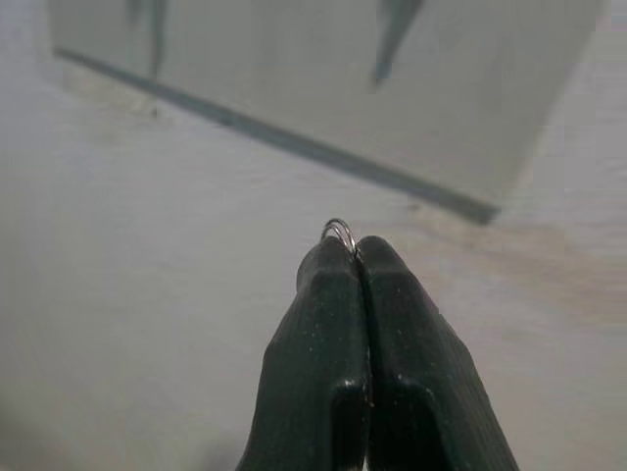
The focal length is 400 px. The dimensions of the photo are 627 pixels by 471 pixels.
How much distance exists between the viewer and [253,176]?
22.4cm

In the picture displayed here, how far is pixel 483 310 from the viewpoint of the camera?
0.189m

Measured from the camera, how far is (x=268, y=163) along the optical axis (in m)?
0.215

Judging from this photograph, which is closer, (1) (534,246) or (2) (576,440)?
(1) (534,246)

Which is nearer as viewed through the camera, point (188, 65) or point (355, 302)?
point (355, 302)

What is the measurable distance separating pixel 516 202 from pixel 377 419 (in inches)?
5.23

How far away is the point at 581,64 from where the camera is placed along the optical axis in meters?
0.138

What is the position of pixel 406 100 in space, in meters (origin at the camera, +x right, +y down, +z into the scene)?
(0.039, -0.056, 0.168)

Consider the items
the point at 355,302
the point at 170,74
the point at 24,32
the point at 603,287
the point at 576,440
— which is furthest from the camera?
the point at 24,32

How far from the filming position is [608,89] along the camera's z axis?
137 mm

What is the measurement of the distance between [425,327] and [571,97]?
12.5 cm

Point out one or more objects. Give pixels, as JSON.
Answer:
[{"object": "key ring", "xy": [339, 233]}]

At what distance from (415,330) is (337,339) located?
13 millimetres

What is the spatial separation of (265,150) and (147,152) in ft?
0.309

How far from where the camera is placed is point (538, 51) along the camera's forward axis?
142 mm

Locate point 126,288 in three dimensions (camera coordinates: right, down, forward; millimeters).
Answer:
(-155, 47, 331)

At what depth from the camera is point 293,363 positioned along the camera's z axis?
0.061 metres

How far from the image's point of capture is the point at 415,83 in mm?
164
